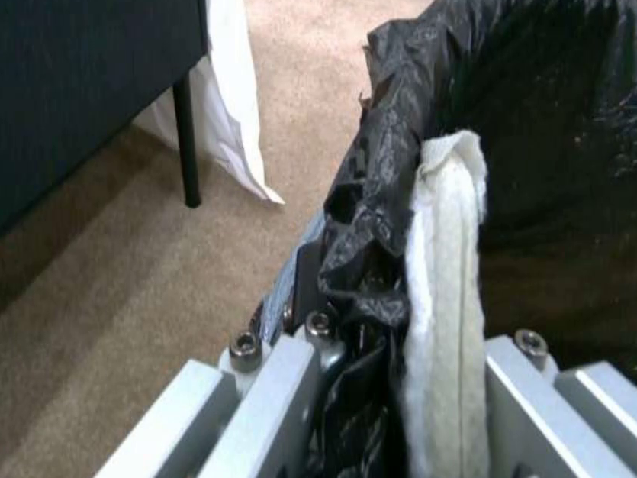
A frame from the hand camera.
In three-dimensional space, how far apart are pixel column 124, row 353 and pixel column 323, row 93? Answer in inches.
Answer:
Around 24.3 in
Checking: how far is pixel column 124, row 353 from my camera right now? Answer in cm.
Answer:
Around 46.5 cm
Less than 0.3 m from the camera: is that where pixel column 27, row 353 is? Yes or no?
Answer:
No
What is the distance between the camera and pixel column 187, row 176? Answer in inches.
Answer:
Around 23.4 in
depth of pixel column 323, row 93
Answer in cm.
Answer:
Around 89.3 cm
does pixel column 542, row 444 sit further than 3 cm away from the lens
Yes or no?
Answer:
Yes
